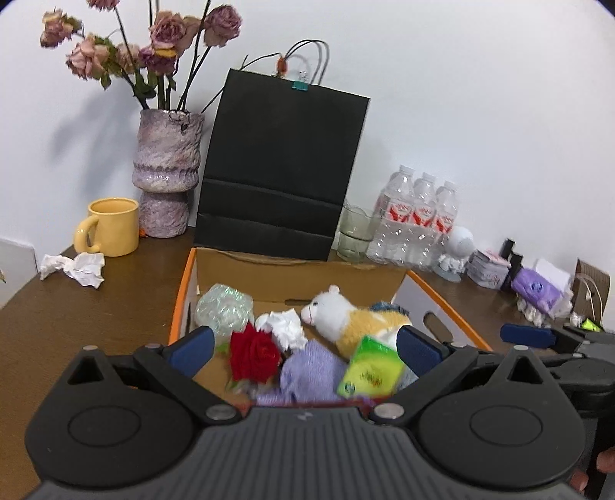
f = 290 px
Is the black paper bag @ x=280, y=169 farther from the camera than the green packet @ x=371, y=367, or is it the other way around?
The black paper bag is the more distant one.

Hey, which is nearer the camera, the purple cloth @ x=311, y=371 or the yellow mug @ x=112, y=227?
the purple cloth

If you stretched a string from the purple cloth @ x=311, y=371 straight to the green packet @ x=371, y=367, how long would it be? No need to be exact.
Roughly 6 cm in a straight line.

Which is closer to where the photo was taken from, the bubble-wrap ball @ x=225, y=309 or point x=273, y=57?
I'd say the bubble-wrap ball @ x=225, y=309.

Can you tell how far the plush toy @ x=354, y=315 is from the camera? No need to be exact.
Roughly 32 cm.

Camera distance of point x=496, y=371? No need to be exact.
That's 7 cm.

